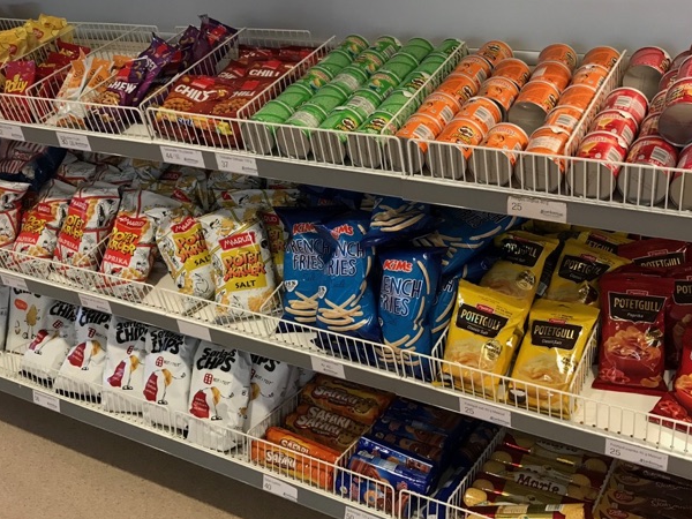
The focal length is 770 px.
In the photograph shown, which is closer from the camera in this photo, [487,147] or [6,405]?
[487,147]

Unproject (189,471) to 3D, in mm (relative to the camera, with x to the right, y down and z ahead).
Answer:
(-542, 734, 2673)

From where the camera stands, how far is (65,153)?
2.83 meters

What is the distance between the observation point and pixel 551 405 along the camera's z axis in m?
1.69

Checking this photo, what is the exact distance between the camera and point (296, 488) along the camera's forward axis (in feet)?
6.92

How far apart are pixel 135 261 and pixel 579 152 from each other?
56.3 inches

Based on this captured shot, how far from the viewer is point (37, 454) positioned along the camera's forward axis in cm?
276

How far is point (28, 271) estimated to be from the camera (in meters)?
2.57

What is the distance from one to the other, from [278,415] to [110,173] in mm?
1025

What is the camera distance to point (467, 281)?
6.00 feet

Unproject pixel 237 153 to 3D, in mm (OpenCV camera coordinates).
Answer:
(-269, -261, 1896)

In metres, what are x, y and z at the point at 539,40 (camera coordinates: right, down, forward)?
(0.53, -0.60, 2.12)

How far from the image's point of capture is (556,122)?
158 centimetres

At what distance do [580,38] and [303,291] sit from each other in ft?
3.28

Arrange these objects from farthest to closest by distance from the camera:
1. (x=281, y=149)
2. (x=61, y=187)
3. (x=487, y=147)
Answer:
1. (x=61, y=187)
2. (x=281, y=149)
3. (x=487, y=147)

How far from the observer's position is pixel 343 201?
7.06 feet

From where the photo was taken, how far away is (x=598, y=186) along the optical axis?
146 cm

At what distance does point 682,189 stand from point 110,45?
6.51 feet

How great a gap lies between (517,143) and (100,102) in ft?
4.21

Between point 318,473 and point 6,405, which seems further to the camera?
point 6,405

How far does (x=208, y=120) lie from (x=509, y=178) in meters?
0.83

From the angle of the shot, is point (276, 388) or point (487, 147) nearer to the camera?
point (487, 147)

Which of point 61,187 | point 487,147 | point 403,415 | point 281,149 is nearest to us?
point 487,147
